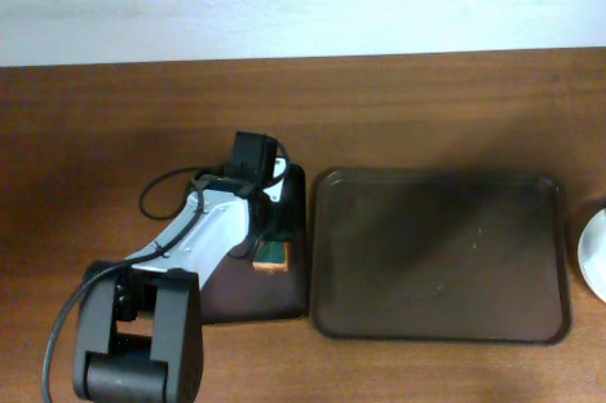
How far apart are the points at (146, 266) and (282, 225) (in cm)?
35.9
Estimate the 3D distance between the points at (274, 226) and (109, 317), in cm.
38.4
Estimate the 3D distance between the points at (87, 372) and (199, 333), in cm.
9.4
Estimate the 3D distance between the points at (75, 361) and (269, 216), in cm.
35.4
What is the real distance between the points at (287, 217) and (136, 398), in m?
0.41
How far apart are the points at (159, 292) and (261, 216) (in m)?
0.24
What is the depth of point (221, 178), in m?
0.69
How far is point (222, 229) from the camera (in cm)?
61.5
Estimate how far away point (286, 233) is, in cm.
85.8
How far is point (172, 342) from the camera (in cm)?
48.3
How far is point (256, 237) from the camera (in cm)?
85.9
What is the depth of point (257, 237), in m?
0.86
